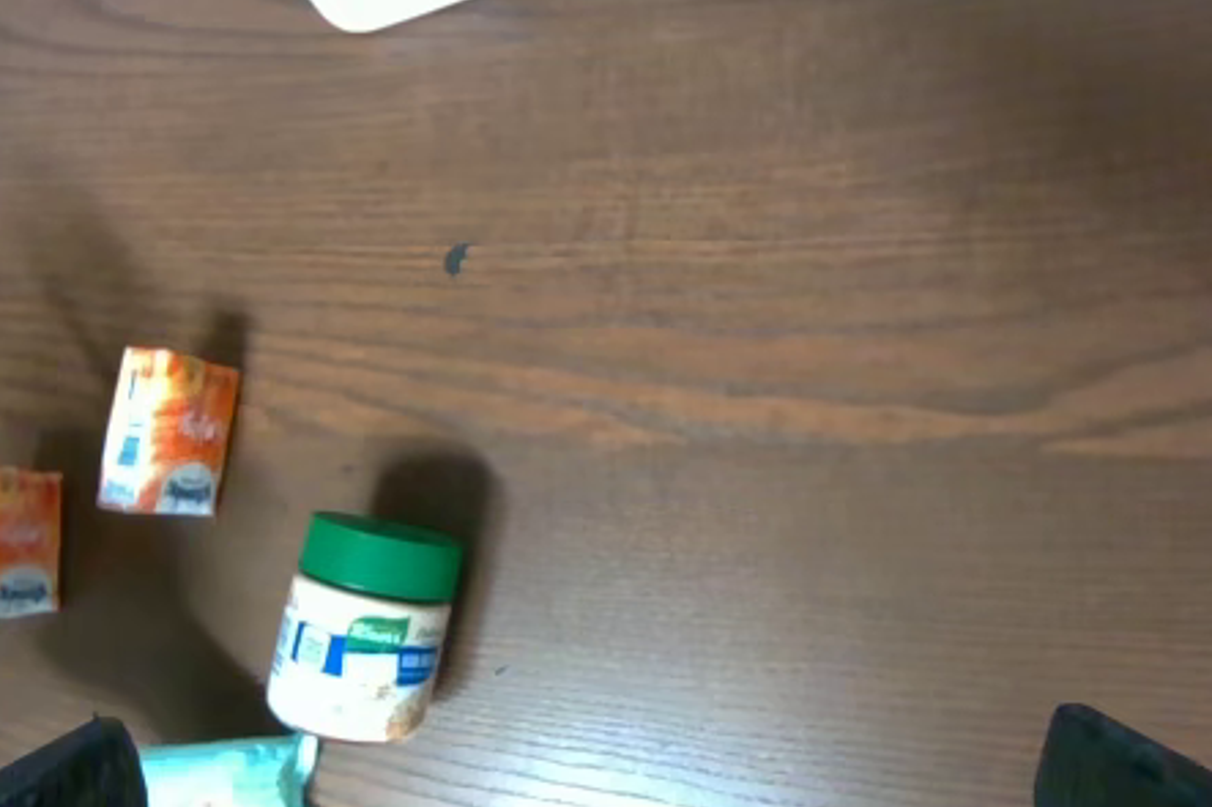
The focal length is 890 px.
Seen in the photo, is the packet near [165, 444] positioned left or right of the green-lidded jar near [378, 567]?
left
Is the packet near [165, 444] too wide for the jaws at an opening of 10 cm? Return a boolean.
false
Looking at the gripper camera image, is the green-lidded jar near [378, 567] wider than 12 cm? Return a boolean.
false
